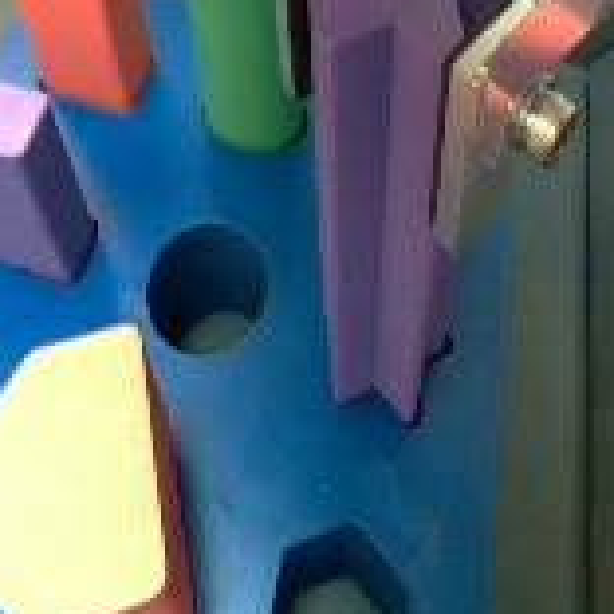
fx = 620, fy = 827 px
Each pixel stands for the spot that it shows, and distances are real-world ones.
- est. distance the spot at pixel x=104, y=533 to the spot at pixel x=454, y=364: 0.13m
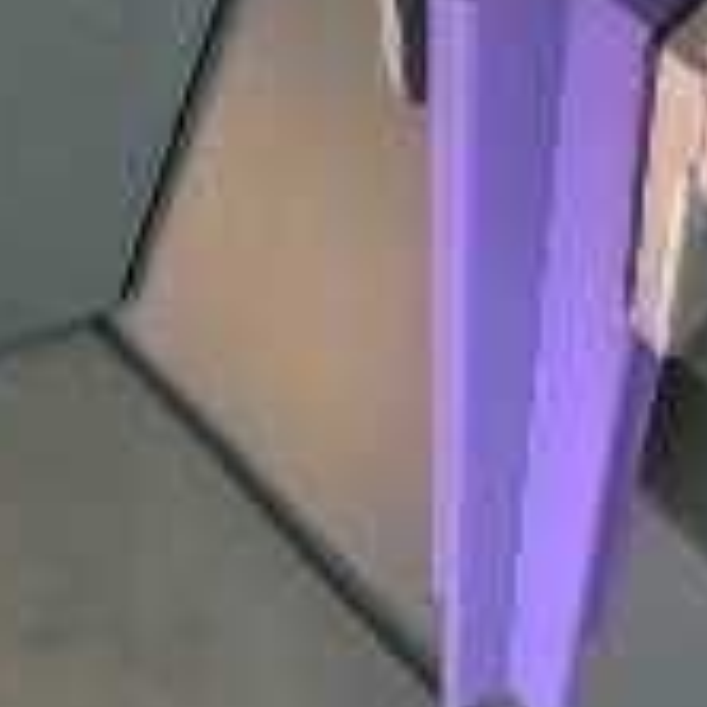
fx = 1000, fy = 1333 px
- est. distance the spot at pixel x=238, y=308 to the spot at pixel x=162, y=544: 0.08m
